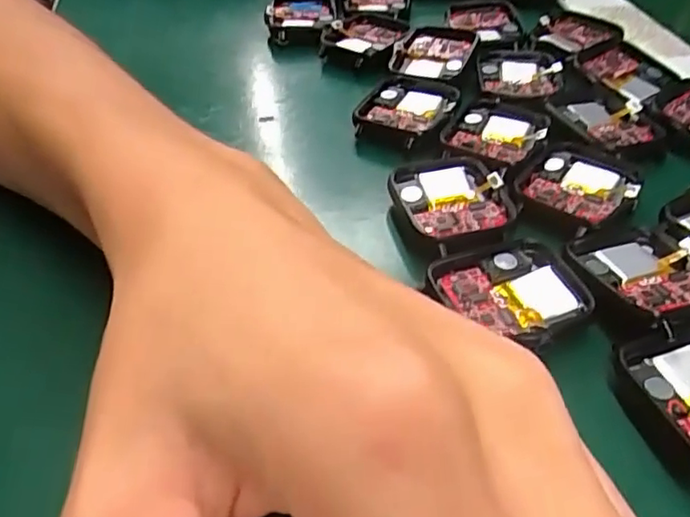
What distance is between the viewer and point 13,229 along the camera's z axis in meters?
0.230

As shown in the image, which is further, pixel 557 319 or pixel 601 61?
pixel 601 61

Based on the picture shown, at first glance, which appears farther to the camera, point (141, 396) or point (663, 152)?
point (663, 152)

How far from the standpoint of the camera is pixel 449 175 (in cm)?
22.9

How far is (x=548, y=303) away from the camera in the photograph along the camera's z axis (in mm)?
183

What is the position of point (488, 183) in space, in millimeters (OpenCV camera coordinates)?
(51, -27, 220)

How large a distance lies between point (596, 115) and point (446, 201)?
0.088 meters

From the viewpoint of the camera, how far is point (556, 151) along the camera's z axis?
0.235 meters

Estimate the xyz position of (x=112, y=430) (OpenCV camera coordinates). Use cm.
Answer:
(-4.1, 3.0, 10.8)

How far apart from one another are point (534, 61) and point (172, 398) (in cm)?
25.1

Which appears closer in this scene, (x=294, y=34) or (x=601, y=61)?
(x=601, y=61)

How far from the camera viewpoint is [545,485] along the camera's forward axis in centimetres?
9.0

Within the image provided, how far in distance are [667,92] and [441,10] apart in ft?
0.424

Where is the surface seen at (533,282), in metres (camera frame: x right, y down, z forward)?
(0.057, 0.007, 0.189)

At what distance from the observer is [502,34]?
314mm

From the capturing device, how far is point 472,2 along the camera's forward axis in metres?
0.347

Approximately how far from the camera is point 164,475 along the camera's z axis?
102 millimetres

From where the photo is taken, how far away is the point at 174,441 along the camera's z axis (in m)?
0.104

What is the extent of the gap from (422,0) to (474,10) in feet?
0.109

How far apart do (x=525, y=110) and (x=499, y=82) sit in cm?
3.2

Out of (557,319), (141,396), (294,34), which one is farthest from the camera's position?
(294,34)

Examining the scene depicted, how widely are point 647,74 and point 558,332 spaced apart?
16.5 centimetres

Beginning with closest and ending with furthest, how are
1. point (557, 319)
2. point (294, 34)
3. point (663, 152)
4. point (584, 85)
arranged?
point (557, 319), point (663, 152), point (584, 85), point (294, 34)
